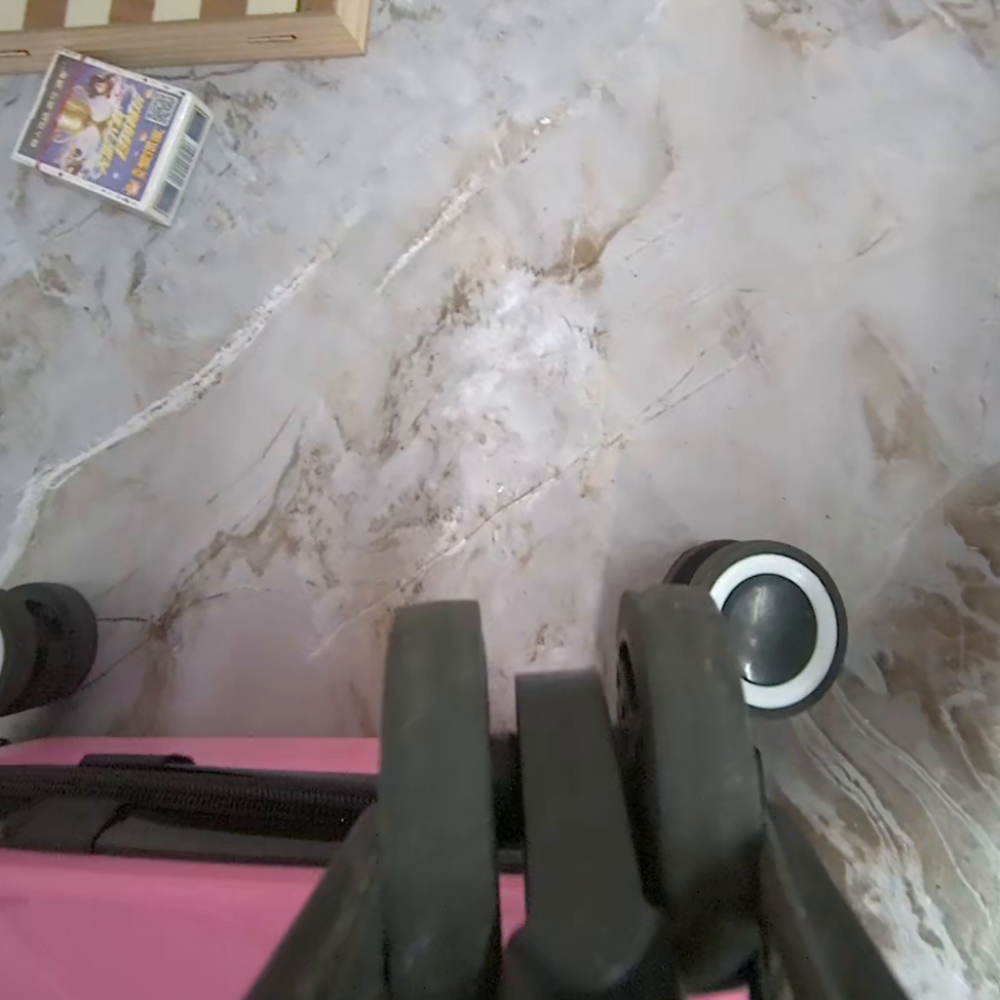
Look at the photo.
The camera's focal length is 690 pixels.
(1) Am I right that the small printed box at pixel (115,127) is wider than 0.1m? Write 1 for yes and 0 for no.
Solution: 0
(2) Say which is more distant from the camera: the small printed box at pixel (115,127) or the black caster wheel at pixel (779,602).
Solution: Probably the small printed box.
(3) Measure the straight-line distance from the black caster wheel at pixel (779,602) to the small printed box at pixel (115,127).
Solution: About 36.7cm.
